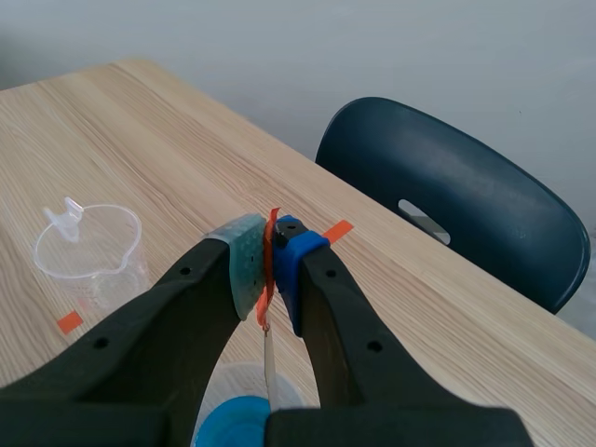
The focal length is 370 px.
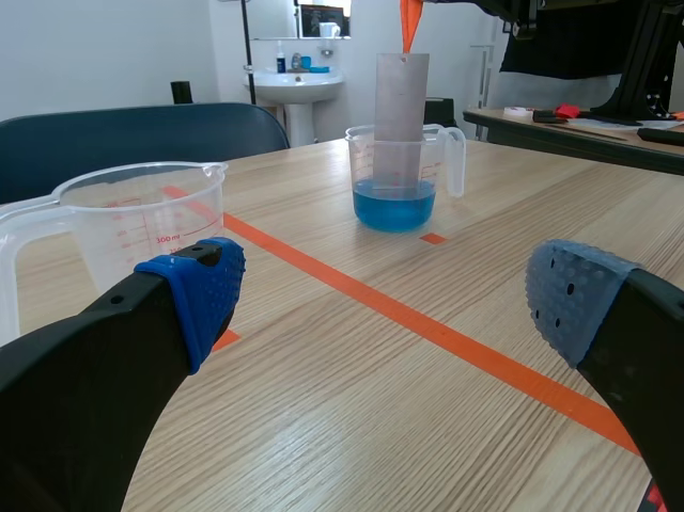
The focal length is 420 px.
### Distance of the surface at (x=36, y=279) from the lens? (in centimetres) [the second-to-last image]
40.3

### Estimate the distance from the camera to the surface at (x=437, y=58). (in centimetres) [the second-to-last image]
91.5

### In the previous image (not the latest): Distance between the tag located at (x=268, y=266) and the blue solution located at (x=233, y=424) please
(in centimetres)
23.0

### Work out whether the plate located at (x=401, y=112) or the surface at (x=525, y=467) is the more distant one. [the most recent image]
plate located at (x=401, y=112)

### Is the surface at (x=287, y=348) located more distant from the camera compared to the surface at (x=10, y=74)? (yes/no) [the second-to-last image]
No

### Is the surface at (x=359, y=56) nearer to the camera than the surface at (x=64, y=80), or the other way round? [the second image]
surface at (x=64, y=80)

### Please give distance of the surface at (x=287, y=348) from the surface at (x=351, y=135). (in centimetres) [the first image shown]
37.2

